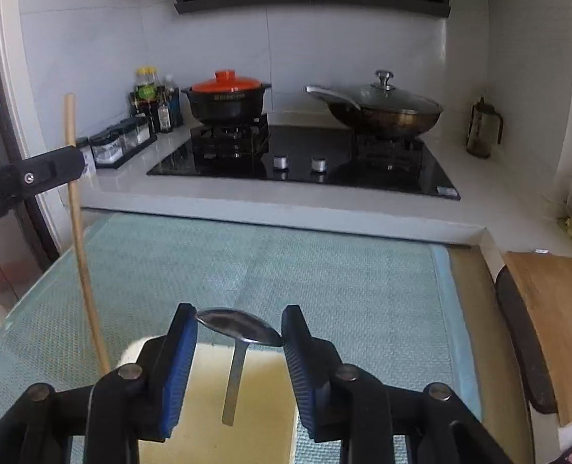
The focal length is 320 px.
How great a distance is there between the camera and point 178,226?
0.633 m

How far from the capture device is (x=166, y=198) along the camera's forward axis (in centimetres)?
63.4

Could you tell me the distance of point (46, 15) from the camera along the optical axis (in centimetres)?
47.9

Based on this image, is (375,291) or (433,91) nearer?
(375,291)

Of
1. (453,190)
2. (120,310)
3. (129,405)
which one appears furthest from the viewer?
(453,190)

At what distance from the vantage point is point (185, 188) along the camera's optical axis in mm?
657

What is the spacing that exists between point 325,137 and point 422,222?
1.520 feet

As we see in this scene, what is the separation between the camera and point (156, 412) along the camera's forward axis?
0.062 metres

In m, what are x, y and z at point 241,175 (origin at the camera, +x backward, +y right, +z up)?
(-0.701, -0.100, 0.130)

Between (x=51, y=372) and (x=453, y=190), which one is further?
(x=453, y=190)

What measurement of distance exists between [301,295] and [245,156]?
446 millimetres

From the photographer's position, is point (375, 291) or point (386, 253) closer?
point (375, 291)

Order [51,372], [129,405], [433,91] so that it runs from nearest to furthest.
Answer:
[129,405] < [51,372] < [433,91]

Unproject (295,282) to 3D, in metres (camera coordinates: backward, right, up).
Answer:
(-0.508, 0.017, -0.082)

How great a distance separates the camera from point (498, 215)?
57.4cm

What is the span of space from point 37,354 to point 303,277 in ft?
1.503

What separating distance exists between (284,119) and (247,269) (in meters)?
0.704

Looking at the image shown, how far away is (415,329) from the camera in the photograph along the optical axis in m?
0.425

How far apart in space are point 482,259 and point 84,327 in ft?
2.425

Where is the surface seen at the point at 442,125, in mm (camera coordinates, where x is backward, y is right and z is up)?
(-975, 571, 369)

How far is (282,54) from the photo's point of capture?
945 mm

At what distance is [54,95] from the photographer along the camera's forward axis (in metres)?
0.598

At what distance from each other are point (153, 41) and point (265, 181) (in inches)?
31.02
